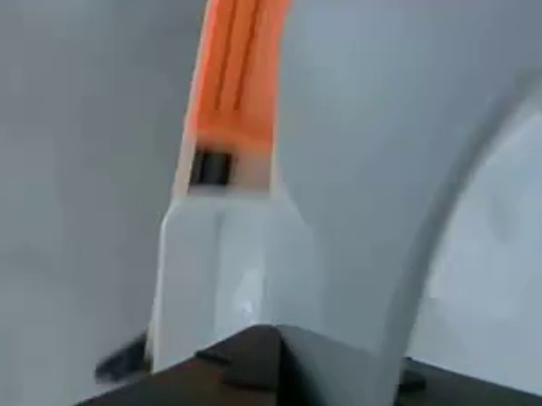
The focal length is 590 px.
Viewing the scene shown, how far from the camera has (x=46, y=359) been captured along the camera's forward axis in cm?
131.6

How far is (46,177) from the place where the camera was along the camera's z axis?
4.294 ft

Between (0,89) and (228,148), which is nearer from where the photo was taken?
(228,148)

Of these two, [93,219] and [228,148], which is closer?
[228,148]

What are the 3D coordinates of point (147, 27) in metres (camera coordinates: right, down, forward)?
(-0.259, -0.362, 1.232)

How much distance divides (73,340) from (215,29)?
110.6 centimetres

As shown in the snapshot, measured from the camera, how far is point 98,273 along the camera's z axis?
126.8 centimetres

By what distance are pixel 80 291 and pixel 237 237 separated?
3.358 feet

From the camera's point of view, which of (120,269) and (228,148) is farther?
(120,269)

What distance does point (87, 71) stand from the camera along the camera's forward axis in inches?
50.12

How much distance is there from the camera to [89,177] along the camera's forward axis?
4.179ft

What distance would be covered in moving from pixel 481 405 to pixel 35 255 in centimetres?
138.5

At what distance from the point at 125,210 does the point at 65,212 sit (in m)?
0.156

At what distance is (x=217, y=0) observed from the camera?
0.355 meters

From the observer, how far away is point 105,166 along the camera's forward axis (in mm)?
1261

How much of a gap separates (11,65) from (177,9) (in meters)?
0.429

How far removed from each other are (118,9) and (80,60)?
0.137 metres

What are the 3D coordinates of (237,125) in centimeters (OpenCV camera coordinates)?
(-2.1, -4.7, 36.3)

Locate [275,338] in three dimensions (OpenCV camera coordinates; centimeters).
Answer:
(0.1, 2.2, 9.4)

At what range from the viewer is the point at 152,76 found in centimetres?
122.8

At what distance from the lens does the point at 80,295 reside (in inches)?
50.48
